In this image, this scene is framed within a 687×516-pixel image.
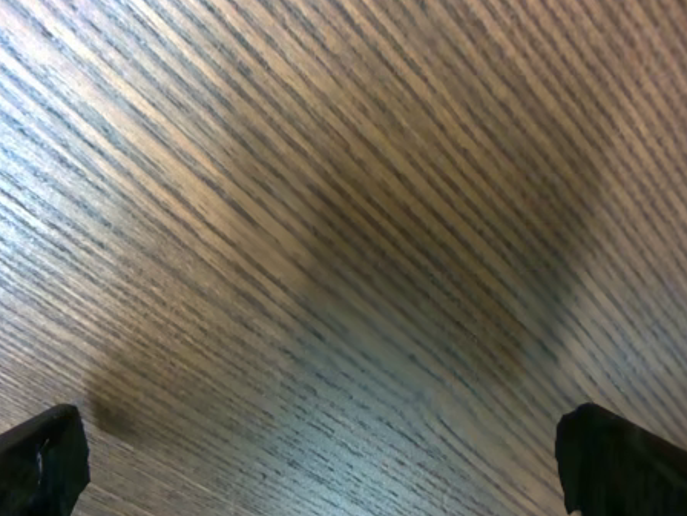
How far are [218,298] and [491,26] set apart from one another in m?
0.068

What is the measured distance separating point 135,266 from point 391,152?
5.1 cm

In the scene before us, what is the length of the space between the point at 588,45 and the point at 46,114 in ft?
0.296

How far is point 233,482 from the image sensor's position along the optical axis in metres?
0.114

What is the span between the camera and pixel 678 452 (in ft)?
0.240

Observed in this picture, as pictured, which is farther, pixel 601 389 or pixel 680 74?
pixel 601 389

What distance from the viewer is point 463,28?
0.263 feet

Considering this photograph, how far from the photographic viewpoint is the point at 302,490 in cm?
11.7

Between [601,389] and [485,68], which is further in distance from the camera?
[601,389]

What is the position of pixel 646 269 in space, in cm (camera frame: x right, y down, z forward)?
(6.1, 0.2, 10.1)

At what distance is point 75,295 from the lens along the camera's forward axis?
93 millimetres

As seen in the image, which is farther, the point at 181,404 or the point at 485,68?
the point at 181,404

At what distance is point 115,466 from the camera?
0.360ft

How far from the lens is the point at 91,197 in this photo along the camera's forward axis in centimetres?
8.6

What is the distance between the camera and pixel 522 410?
11.2cm

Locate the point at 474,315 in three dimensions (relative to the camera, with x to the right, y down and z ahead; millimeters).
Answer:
(26, 12, 101)

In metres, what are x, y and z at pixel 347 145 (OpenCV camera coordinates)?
(0.001, -0.019, 0.086)

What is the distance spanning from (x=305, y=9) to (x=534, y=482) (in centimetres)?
11.6

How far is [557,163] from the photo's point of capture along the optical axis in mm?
90

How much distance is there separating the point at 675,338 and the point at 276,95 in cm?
9.7

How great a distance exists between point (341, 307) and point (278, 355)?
1.7 cm
